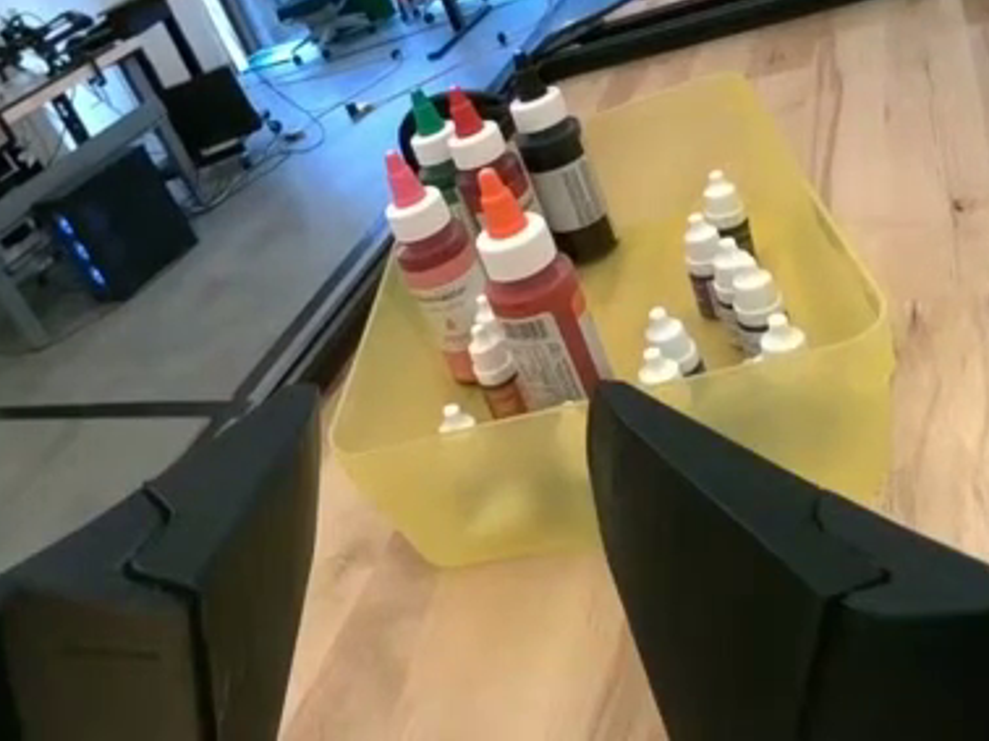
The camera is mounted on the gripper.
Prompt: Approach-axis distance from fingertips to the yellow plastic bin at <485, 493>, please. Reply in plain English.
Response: The yellow plastic bin at <485, 493>: 152 mm.

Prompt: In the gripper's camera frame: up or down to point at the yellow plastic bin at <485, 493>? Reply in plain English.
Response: That's a move down.

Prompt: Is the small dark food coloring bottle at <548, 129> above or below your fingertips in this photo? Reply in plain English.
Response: The small dark food coloring bottle at <548, 129> appears above the fingertips in the photo.

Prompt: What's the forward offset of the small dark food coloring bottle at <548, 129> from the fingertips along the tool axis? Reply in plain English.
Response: About 339 mm.

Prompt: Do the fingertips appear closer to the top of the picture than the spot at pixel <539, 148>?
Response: No.

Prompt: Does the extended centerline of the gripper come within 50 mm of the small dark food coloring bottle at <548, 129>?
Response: no

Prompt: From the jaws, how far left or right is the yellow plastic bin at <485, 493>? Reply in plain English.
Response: It's 25 mm to the right.

